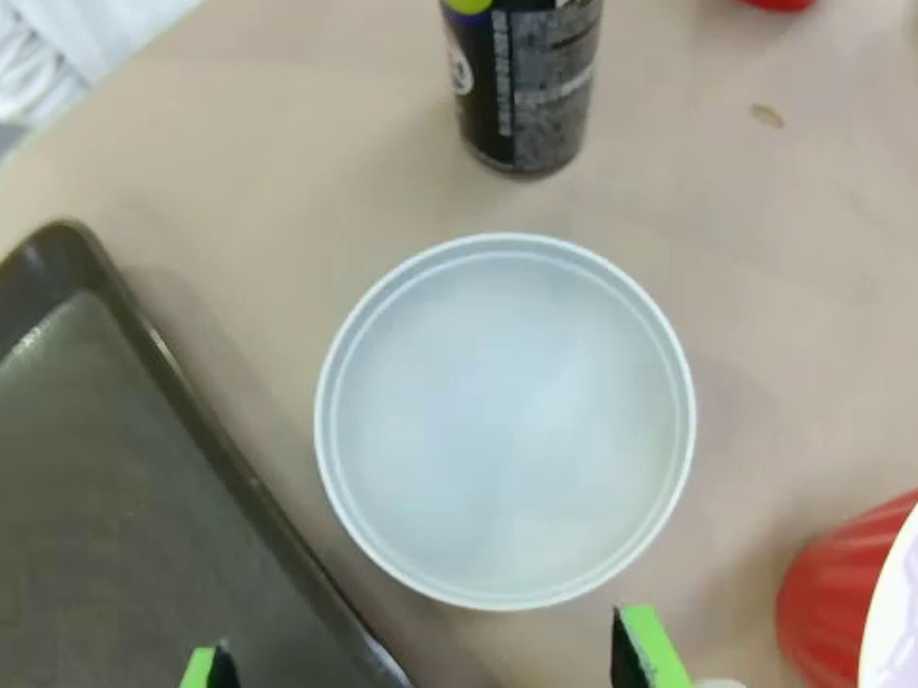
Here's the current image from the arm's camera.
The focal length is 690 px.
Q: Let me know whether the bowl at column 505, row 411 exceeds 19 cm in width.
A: no
